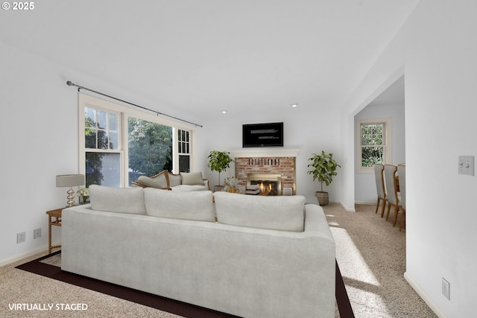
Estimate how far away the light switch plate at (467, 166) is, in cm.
131.1
